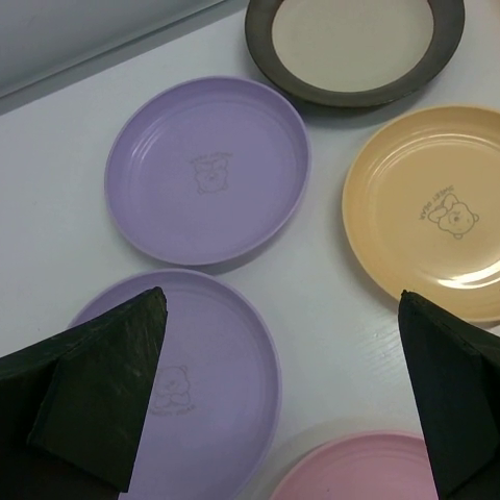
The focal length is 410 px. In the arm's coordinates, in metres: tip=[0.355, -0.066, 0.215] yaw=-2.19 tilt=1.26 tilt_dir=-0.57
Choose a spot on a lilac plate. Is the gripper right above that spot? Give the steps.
Lilac plate: pixel (209, 161)
Going straight down, the gripper lands at: (326, 365)
Offset right in the image: about -0.108 m
Offset up in the image: about 0.193 m
Image right, in the arm's axes = (cos(yaw), sin(yaw)) = (cos(-2.19), sin(-2.19)) = (-0.580, -0.814)
Image up, in the arm's axes = (-sin(yaw), cos(yaw)) = (0.814, -0.580)
Move = offset right * image right + offset up * image up = -0.108 * (-0.580, -0.814) + 0.193 * (0.814, -0.580) = (0.220, -0.024) m
Goal = tip + move = (0.355, -0.066) + (0.220, -0.024) = (0.575, -0.090) m
Distance to move = sqrt(0.220^2 + (-0.024)^2) = 0.221 m
Lined up (within 0.02 m)? 0.221 >= 0.02, so no
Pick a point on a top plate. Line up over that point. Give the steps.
Top plate: pixel (464, 207)
Going straight down, the gripper lands at: (326, 365)
Offset right in the image: about 0.127 m
Offset up in the image: about 0.132 m
Image right, in the arm's axes = (cos(yaw), sin(yaw)) = (cos(-2.19), sin(-2.19)) = (-0.580, -0.814)
Image up, in the arm's axes = (-sin(yaw), cos(yaw)) = (0.814, -0.580)
Move = offset right * image right + offset up * image up = 0.127 * (-0.580, -0.814) + 0.132 * (0.814, -0.580) = (0.034, -0.180) m
Goal = tip + move = (0.355, -0.066) + (0.034, -0.180) = (0.389, -0.246) m
Distance to move = sqrt(0.034^2 + (-0.180)^2) = 0.183 m
Lined up before moving (within 0.02 m)? 0.183 >= 0.02, so no
